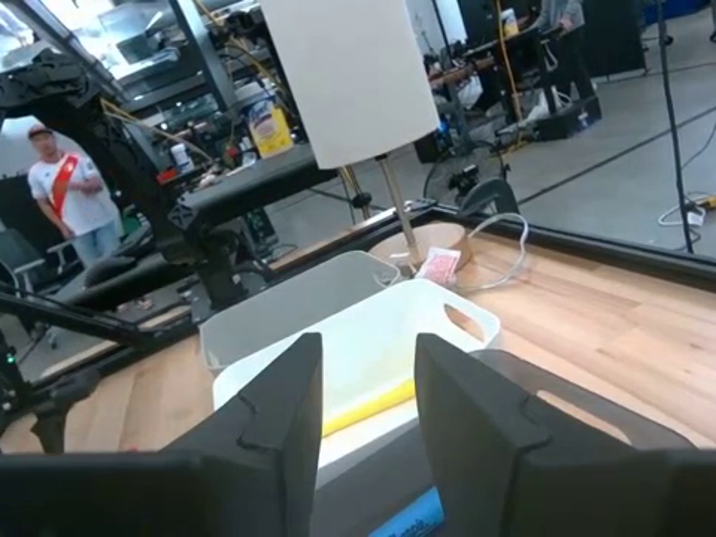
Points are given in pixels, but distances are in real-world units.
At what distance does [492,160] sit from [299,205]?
6.431 feet

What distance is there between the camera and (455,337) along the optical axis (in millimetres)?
352

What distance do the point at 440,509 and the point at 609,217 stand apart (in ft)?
8.70

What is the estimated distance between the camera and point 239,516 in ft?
0.13

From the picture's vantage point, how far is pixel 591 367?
1.213ft

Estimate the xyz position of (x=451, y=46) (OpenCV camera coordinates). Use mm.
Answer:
(948, -2271, 5034)

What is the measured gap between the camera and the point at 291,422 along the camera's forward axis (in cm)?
6.5

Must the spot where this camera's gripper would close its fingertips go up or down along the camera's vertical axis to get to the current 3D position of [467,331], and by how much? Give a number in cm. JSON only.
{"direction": "down", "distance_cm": 2.8}

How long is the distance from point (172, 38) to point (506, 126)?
10.795 ft

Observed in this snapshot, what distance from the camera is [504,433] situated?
2.58 inches

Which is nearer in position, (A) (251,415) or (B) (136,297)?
(A) (251,415)

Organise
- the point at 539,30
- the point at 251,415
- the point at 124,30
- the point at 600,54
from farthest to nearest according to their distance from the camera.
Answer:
the point at 600,54 → the point at 124,30 → the point at 539,30 → the point at 251,415

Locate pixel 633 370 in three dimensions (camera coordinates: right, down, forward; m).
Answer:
(0.194, 0.073, 0.353)

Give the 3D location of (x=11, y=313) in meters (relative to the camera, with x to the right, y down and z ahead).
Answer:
(-0.499, 0.066, 0.659)

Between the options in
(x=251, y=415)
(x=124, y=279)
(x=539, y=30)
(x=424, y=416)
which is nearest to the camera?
(x=251, y=415)

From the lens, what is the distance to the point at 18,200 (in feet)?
15.43

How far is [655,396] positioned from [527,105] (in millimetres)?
4697

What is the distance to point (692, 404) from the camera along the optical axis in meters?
0.31

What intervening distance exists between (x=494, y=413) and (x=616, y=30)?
5847 millimetres

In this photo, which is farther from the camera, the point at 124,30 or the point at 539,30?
the point at 124,30

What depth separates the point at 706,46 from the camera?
4.70 meters

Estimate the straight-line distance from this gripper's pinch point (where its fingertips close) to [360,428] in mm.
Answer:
242

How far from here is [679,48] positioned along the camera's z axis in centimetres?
502.6

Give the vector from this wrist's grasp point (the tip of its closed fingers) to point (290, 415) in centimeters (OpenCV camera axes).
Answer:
(-1.3, 0.1, -4.3)

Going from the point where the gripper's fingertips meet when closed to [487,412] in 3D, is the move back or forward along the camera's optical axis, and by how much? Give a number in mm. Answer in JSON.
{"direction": "back", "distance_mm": 39}

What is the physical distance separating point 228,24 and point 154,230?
750 mm

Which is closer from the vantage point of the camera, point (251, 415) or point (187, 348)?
point (251, 415)
